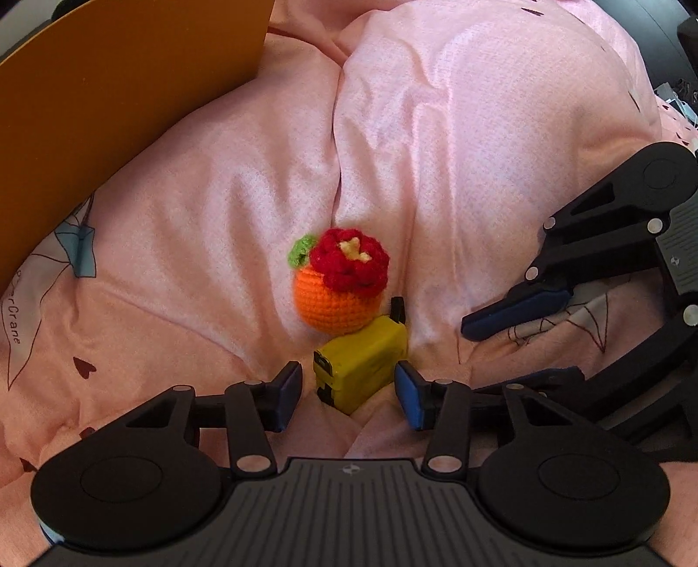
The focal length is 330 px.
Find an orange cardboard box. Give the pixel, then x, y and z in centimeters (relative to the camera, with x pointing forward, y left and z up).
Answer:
(109, 109), at (9.7, 10.8, 8.1)

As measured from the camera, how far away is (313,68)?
17.3 cm

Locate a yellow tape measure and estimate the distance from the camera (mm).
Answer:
(359, 371), 136 mm

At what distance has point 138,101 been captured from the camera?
0.361 ft

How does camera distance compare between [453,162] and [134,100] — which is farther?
[453,162]

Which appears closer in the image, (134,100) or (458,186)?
(134,100)

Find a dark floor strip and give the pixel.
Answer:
(655, 39)

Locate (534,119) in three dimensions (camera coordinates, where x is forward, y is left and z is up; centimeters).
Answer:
(12.8, -9.2, 8.6)

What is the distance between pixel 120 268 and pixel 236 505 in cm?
14.2

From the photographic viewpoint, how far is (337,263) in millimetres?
131

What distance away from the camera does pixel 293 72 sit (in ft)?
0.560

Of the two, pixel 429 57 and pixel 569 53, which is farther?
pixel 429 57

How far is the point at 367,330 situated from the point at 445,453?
8.7 cm

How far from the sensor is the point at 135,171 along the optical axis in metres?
0.145

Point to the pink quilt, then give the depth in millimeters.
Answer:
[480, 152], 150 millimeters

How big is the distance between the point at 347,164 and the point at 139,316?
0.132m

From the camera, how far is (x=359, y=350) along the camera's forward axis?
13.9 cm

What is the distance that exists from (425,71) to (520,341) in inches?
6.51

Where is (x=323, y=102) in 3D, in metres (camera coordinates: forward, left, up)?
(0.169, 0.017, 0.112)

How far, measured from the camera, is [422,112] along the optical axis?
0.540 feet

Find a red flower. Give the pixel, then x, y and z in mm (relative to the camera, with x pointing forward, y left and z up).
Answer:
[347, 266], at (131, 1, 10)

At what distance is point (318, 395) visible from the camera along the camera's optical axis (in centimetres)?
14.1
